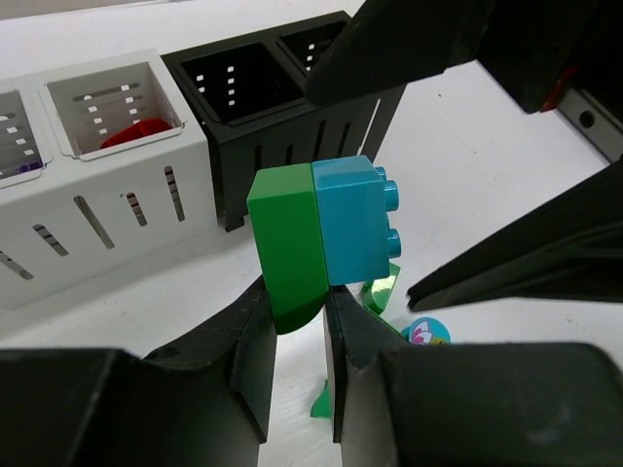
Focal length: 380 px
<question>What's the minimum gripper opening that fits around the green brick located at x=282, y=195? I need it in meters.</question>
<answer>0.019 m</answer>
